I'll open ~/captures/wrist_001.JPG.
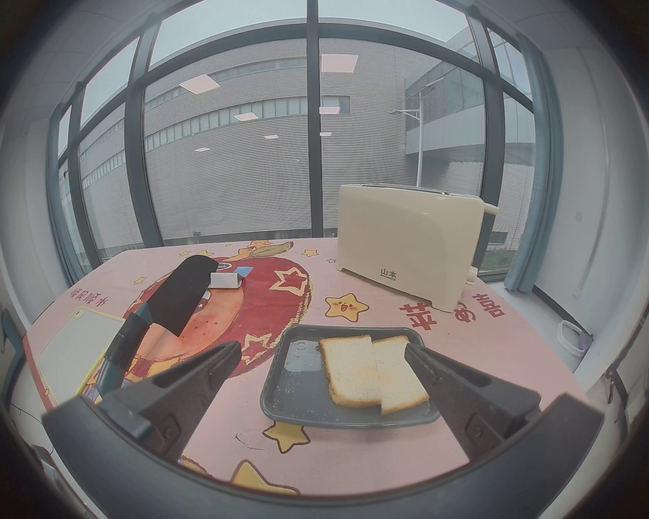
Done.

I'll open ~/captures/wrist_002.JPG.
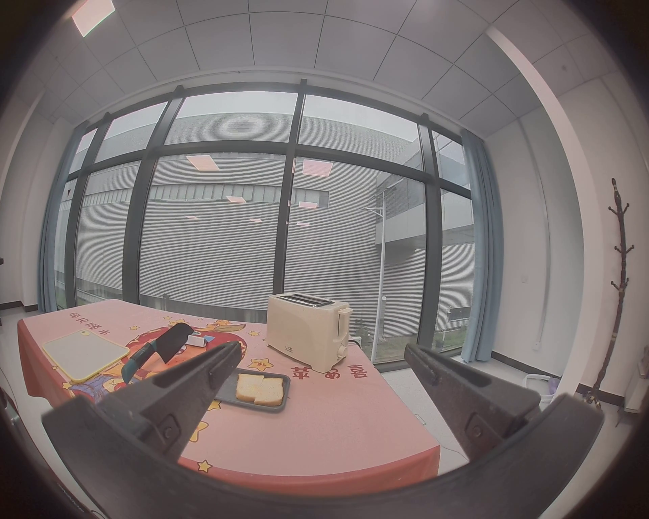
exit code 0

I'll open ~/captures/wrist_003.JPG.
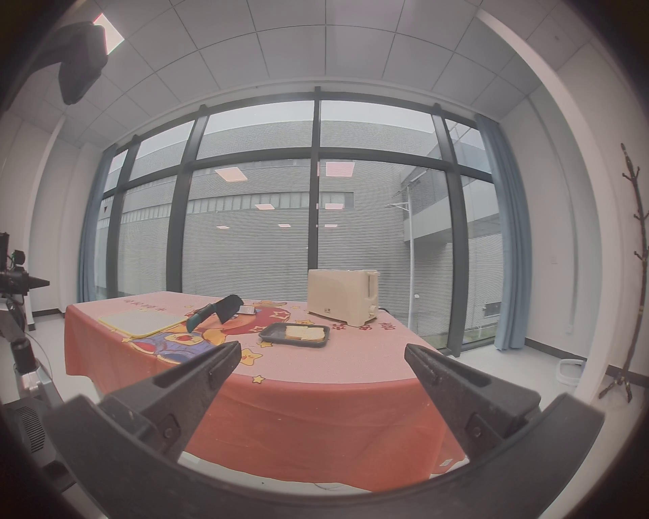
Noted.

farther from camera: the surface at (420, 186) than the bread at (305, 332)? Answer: yes
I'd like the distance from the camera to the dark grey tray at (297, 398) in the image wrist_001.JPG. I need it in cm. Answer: 13.4 cm
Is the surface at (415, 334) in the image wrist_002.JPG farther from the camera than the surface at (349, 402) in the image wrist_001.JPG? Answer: yes
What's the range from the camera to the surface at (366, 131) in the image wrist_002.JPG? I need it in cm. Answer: 151.0 cm
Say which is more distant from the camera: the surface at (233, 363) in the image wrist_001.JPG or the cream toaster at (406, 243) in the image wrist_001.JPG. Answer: the cream toaster at (406, 243) in the image wrist_001.JPG
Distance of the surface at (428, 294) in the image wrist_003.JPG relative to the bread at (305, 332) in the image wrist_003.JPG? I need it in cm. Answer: 149.7 cm
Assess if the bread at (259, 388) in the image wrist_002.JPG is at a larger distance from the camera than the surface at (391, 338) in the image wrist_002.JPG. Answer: no
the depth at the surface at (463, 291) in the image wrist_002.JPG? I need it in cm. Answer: 160.6 cm
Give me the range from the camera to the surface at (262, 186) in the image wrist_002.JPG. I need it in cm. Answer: 139.4 cm
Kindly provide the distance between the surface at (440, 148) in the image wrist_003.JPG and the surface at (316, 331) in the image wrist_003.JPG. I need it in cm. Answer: 223.2 cm
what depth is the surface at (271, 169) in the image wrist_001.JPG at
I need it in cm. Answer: 106.2 cm
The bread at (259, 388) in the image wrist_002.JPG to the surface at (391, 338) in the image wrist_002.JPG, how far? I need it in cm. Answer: 156.0 cm
